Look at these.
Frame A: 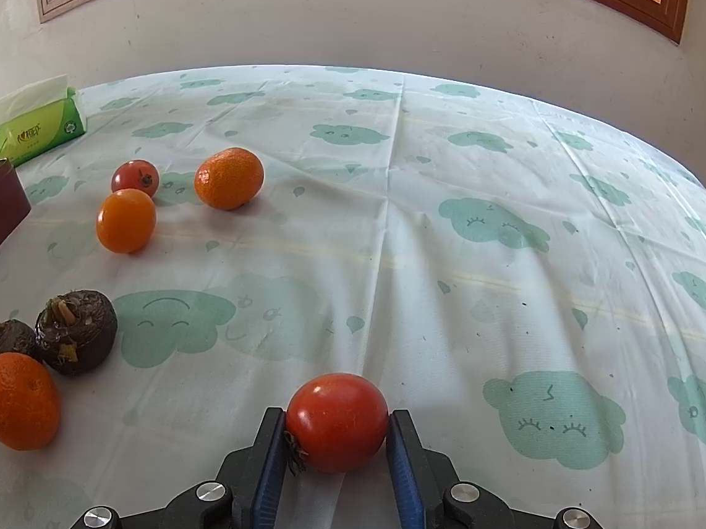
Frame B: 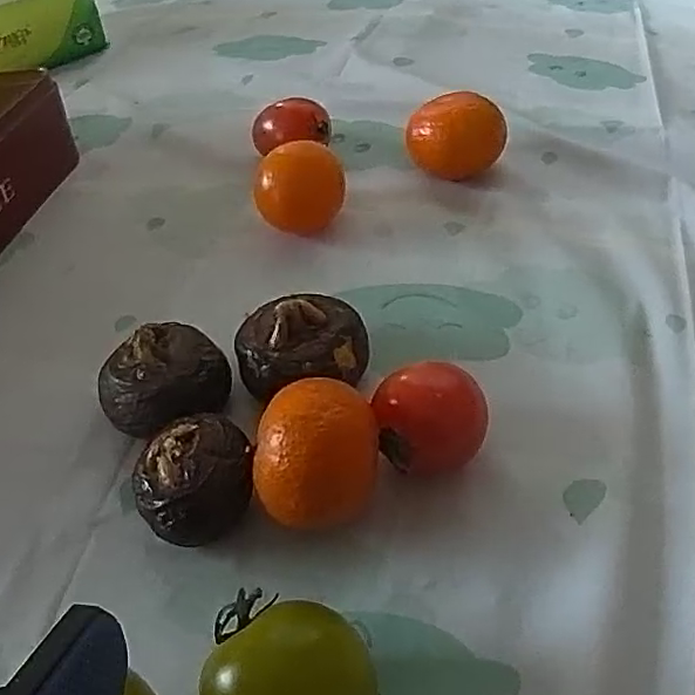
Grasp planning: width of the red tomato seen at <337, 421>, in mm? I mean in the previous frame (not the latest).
31 mm
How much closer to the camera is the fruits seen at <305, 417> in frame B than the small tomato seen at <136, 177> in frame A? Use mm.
40 mm
